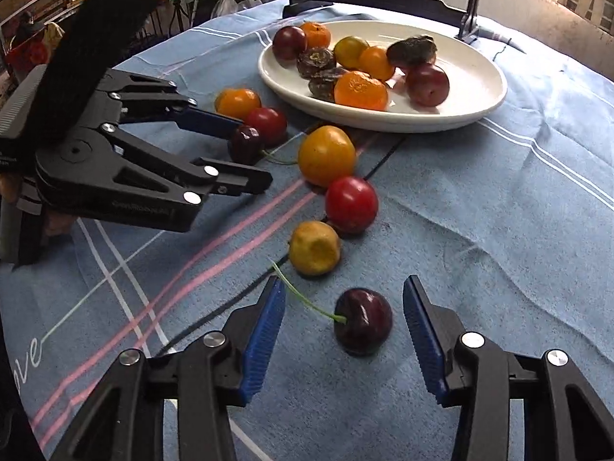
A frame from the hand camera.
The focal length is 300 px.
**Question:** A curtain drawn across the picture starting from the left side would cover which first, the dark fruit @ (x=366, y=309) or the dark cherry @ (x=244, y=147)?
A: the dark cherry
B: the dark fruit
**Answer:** A: the dark cherry

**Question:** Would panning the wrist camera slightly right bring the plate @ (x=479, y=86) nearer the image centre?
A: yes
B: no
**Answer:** A: yes

